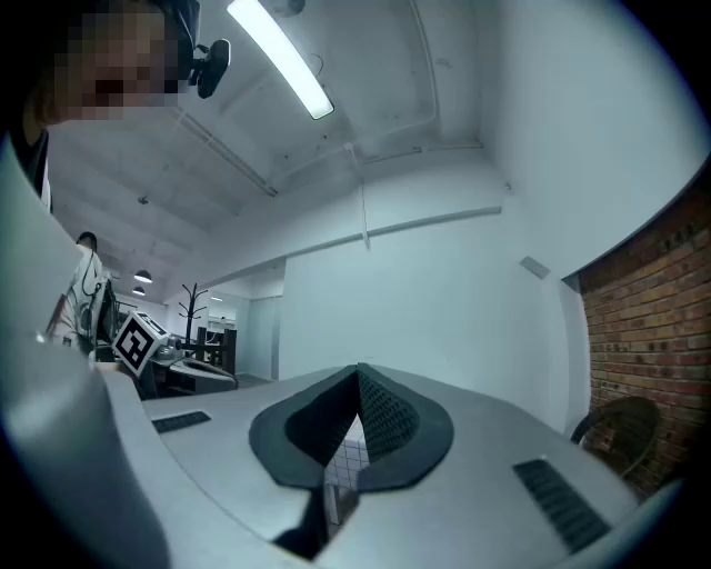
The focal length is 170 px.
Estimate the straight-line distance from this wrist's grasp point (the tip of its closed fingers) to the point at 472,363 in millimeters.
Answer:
1315

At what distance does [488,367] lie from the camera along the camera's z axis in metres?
0.93

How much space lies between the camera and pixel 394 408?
0.07m

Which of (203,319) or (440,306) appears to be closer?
(440,306)

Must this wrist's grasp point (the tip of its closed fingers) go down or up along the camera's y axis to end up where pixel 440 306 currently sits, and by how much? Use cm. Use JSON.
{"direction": "down", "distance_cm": 12.6}

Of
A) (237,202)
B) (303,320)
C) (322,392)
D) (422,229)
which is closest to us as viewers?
(322,392)

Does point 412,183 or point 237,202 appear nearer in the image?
point 412,183

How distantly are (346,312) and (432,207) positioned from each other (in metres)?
1.24

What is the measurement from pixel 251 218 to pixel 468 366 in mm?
3581

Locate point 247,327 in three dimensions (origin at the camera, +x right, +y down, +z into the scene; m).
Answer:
(-2.944, 1.186, 3.910)

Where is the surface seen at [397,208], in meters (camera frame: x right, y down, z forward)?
(0.380, -0.719, 1.515)

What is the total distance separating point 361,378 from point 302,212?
7.524 feet

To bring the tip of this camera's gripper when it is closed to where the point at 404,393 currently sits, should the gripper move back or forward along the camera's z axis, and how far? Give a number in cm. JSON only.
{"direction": "back", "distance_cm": 3.8}

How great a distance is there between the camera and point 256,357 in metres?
3.55

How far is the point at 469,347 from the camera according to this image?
1.03m

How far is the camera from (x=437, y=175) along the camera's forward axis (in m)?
1.46

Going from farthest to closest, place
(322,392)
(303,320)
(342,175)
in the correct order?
(342,175) → (303,320) → (322,392)

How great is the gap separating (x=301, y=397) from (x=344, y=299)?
57.63 inches

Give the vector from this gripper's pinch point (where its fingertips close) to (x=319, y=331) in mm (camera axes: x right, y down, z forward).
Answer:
(-355, 409, 1415)

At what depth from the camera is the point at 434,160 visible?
1.51 meters

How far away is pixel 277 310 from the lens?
12.046 feet

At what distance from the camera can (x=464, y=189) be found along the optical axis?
4.267 ft

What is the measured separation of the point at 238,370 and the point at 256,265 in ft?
11.25

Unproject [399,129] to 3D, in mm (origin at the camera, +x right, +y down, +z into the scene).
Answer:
(448, -1655, 1404)

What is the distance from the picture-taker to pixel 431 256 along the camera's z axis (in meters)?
1.33

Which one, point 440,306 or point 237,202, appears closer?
point 440,306

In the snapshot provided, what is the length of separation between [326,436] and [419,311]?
50.59 inches
